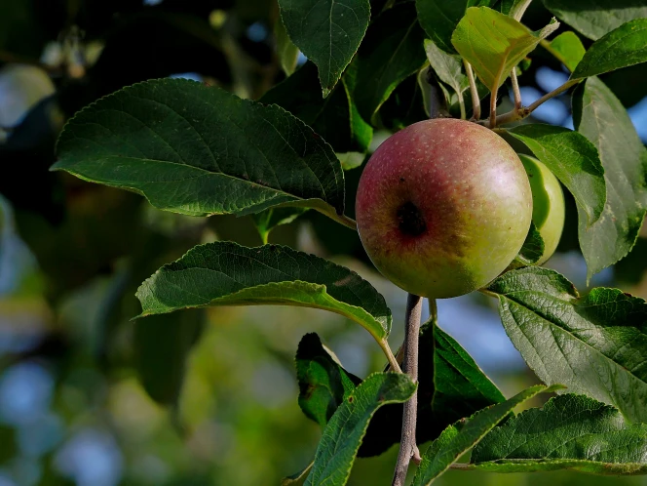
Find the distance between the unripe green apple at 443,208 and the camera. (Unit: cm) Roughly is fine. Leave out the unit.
41
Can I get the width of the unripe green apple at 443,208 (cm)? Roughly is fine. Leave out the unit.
6
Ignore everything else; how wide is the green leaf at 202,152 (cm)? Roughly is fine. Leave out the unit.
5
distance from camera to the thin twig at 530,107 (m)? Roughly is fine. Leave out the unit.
0.44
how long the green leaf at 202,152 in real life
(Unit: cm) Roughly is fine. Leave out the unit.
10
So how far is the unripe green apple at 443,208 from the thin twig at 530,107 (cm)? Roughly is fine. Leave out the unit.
6
